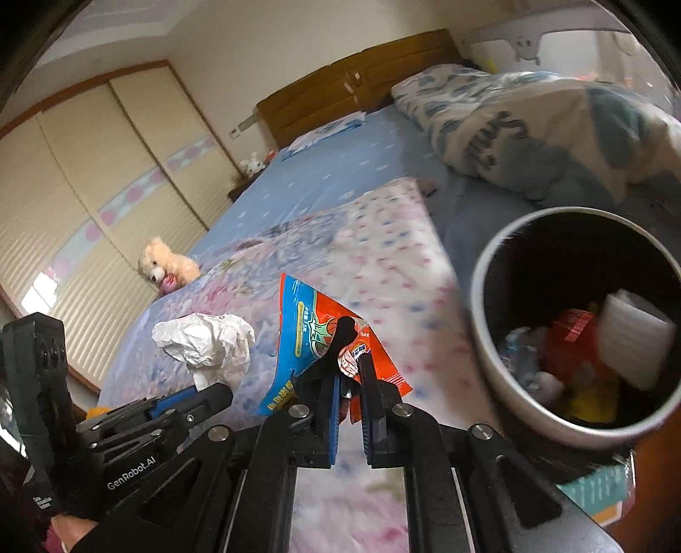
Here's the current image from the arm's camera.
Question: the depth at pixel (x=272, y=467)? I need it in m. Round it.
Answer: 0.05

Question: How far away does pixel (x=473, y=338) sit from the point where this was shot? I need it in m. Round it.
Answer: 0.17

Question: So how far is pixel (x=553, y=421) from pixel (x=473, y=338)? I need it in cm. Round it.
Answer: 9

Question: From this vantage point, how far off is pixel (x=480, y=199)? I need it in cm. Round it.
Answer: 38

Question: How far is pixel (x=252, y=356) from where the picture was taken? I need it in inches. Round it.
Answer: 10

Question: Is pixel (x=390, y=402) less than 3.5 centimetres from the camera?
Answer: No

